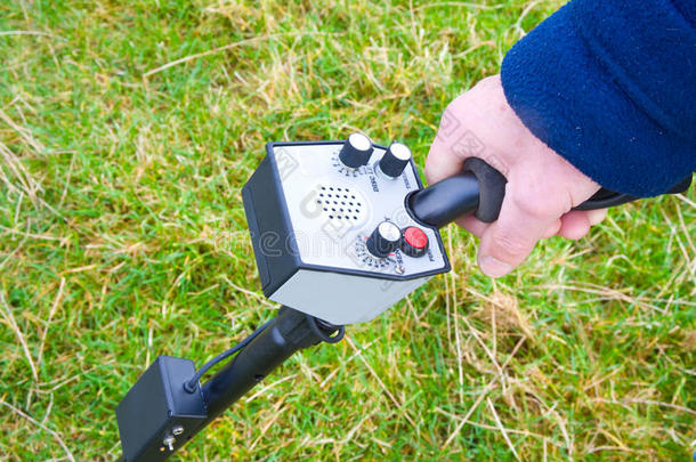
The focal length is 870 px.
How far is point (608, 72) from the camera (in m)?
0.723
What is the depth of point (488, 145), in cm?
79.1
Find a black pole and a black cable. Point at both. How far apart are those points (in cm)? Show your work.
Black pole: at (259, 359), depth: about 81.8 cm
Black cable: at (220, 357), depth: about 82.3 cm
Offset across the image: about 3.7 cm
Depth offset = 82.3 - 81.8 = 0.5 cm
Total distance = sqrt(offset across the image^2 + depth offset^2) = sqrt(3.7^2 + 0.5^2) = 3.7 cm
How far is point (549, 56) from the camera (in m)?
0.743
